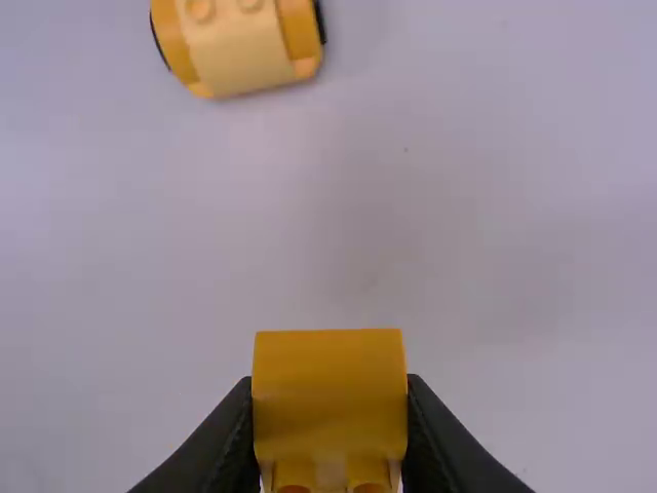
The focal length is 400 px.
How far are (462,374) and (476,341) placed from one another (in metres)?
0.019

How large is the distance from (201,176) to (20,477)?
0.207 metres

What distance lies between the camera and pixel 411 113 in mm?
168

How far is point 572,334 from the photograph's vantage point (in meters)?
0.193

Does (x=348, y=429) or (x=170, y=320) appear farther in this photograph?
(x=170, y=320)

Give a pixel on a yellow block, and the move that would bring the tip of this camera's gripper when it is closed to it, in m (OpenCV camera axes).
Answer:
(329, 389), offset (-0.001, -0.006, -0.010)

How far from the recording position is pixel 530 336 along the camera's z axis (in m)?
0.194

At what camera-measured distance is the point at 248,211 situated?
18.1cm

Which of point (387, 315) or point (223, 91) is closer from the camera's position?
point (223, 91)

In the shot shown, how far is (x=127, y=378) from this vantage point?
207 mm

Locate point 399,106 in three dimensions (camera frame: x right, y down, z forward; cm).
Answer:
(2.9, -6.0, 16.7)

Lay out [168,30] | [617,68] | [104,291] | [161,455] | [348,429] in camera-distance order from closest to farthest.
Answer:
1. [348,429]
2. [168,30]
3. [617,68]
4. [104,291]
5. [161,455]

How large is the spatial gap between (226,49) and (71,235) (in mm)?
119

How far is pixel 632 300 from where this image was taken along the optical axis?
187 millimetres

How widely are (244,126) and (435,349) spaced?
137 millimetres

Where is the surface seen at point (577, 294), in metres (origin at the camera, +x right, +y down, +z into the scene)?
(0.116, 0.020, 0.187)

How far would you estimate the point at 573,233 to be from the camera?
7.08 inches

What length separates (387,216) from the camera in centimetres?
18.0
